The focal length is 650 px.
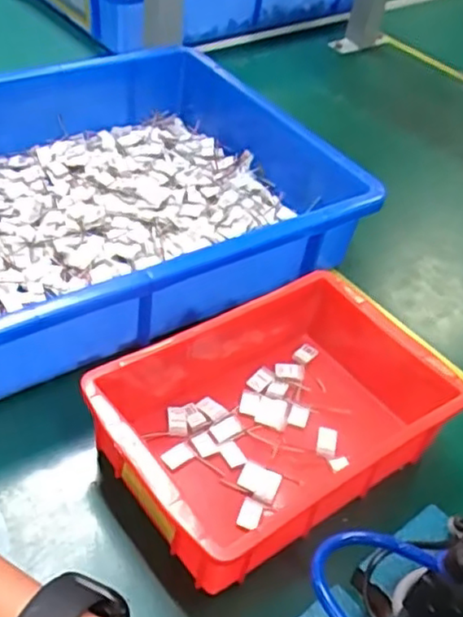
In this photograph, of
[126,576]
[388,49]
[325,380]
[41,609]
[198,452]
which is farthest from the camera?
[388,49]

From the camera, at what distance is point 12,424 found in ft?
1.340

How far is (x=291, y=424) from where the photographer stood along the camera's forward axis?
42.3cm

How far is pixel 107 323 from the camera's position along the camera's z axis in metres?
0.404

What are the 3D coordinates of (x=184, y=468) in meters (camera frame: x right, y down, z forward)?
(-0.028, 0.097, 0.386)

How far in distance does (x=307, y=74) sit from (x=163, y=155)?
30.7 cm

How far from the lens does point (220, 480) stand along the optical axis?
15.11 inches

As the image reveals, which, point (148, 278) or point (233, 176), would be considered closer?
point (148, 278)

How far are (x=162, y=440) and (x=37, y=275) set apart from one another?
0.169m

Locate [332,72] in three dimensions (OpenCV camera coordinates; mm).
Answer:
(127, -298, 855)

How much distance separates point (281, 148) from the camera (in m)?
0.616

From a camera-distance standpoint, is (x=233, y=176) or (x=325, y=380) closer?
(x=325, y=380)

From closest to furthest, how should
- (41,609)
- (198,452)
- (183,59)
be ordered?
(41,609), (198,452), (183,59)

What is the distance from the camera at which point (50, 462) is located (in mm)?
392

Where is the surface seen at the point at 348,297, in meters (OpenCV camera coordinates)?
(0.079, -0.007, 0.449)

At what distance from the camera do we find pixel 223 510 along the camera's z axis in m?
0.374

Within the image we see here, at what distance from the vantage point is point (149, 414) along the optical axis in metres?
0.410

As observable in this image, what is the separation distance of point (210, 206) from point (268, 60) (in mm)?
382

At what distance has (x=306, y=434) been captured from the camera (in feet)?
1.379

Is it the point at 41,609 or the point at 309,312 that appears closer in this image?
the point at 41,609

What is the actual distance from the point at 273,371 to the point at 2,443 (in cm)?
18.6

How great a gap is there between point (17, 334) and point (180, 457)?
0.399 ft

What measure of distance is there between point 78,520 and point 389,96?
0.668 m
